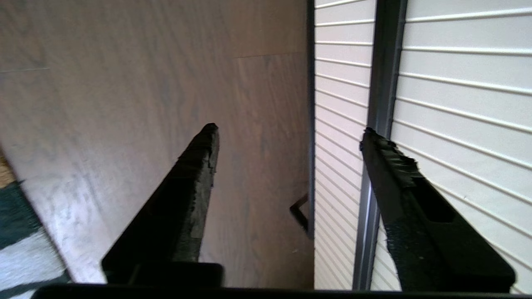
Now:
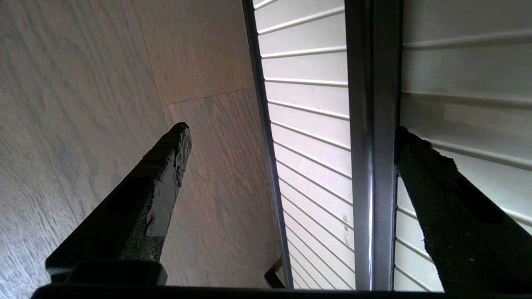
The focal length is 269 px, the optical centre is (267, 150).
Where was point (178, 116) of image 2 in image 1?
[243, 68]
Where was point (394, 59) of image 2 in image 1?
[394, 24]
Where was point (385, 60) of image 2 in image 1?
[389, 25]
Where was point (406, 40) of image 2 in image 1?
[402, 14]
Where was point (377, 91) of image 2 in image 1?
[384, 43]
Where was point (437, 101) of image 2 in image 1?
[413, 48]
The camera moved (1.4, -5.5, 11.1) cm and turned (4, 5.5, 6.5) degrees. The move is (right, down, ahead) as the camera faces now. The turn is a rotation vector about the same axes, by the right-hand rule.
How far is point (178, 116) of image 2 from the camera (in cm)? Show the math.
Match in image 1: (243, 68)
Lens distortion: small
Without the rotation = (243, 68) rotated by (-4, -5.5, -6.5) degrees = (209, 92)
Disparity in x = 209 - 178 = 31 px
Pixels from centre = 209 - 267 = -58 px
Depth = (focal length * move right - pixels from centre * move ahead) / disparity = (269 * 1.4 - (-58) * 11.1) / 31 = (376.6 - (-643.8)) / 31 = 1020.4 / 31 = 32.9 cm
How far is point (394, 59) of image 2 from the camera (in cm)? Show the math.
Match in image 1: (394, 24)
Lens distortion: small
Without the rotation = (394, 24) rotated by (-4, -5.5, -6.5) degrees = (348, 39)
Disparity in x = 348 - 394 = -46 px
Pixels from centre = 348 - 267 = 81 px
Depth = (focal length * move right - pixels from centre * move ahead) / disparity = (269 * 1.4 - 81 * 11.1) / (-46) = (376.6 - 899.1) / (-46) = -522.5 / (-46) = 11.4 cm
